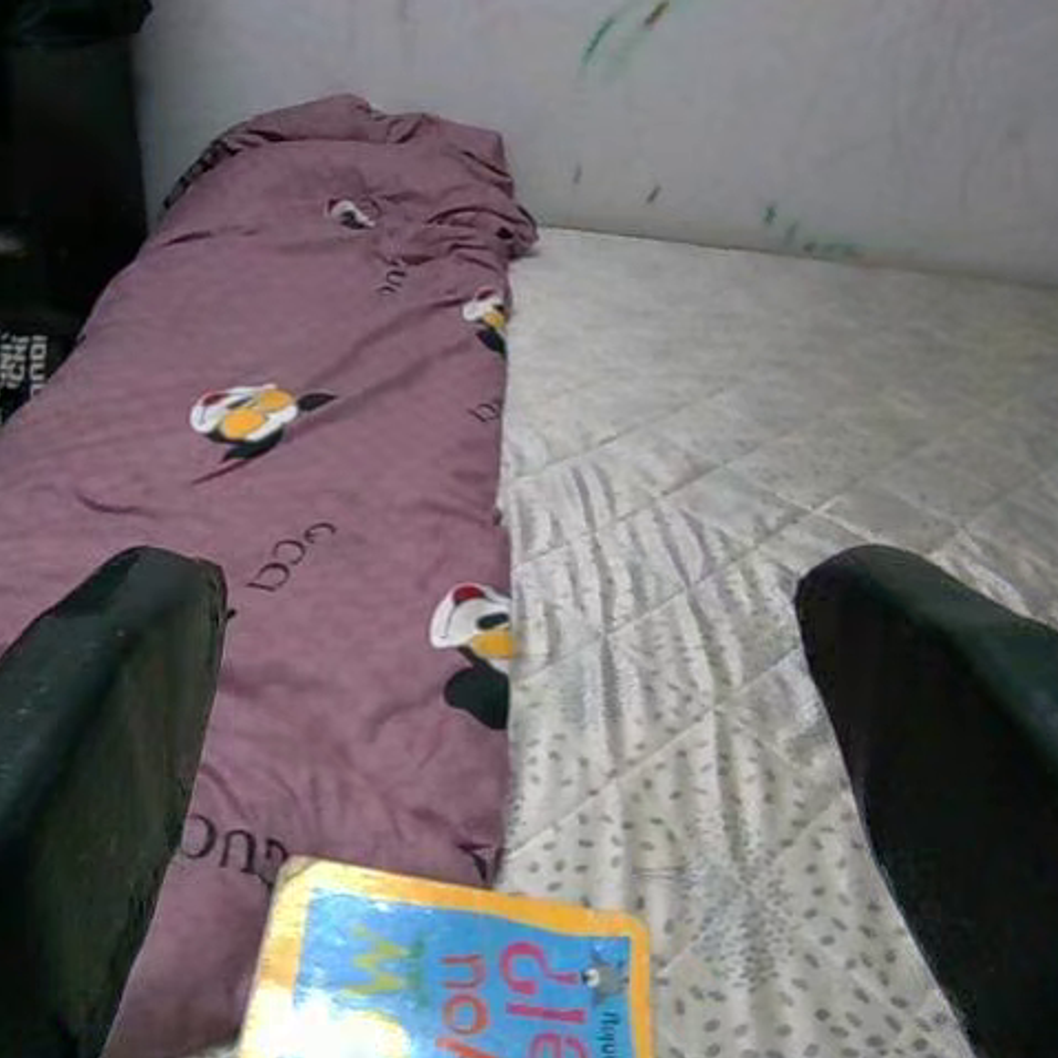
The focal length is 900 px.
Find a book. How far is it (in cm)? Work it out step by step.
Position in the image: (447, 995)
Edge pixels: (259, 960), (648, 960)
Span in pixels = 648 - 259 = 389 px
True span ≈ 18.1 cm
Distance from the camera = focal length · true span / span in pixels = 900 · 18.1 / 389 = 41.9 cm
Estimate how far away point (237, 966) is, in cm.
39.5
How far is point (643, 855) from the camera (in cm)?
49.6
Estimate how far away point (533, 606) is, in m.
0.658
